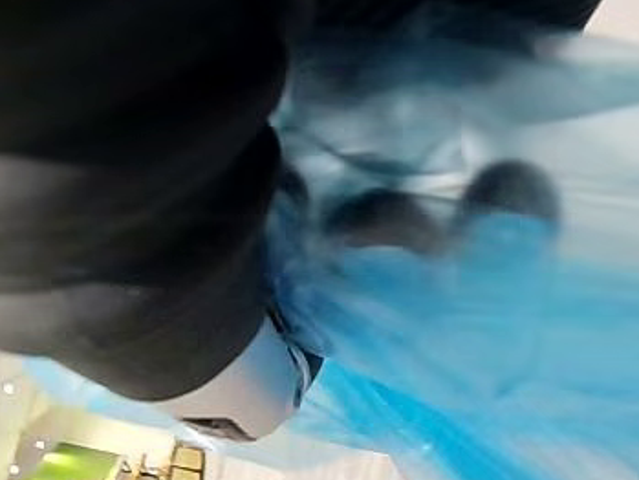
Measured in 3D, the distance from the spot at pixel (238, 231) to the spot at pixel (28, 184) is 3.2 cm.
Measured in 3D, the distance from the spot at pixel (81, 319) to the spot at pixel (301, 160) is 6.0 cm.
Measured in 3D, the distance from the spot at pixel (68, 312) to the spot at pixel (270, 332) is 5.5 cm.
